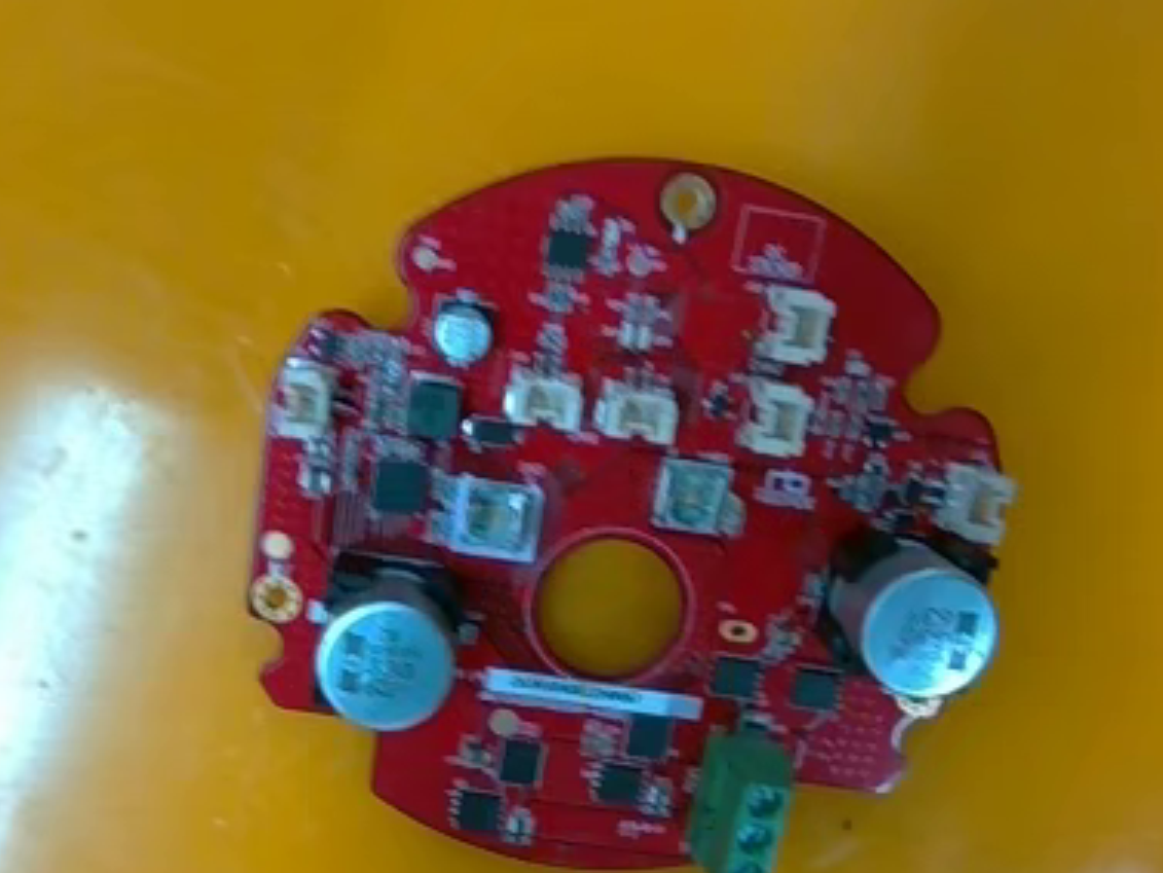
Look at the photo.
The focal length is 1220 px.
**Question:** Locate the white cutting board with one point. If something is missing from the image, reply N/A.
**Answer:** N/A

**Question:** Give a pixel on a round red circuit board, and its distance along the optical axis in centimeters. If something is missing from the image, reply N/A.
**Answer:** (624, 529), 15.0 cm

